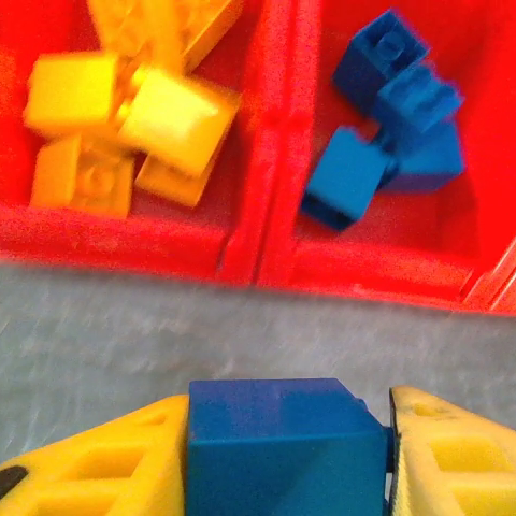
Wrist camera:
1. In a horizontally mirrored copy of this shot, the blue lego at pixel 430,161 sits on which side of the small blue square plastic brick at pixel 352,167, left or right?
left
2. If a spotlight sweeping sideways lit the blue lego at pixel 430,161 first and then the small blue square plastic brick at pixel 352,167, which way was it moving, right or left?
left
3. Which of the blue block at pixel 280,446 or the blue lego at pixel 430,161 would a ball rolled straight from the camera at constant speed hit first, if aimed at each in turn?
the blue block
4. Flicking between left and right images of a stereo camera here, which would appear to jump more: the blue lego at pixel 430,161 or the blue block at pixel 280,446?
the blue block
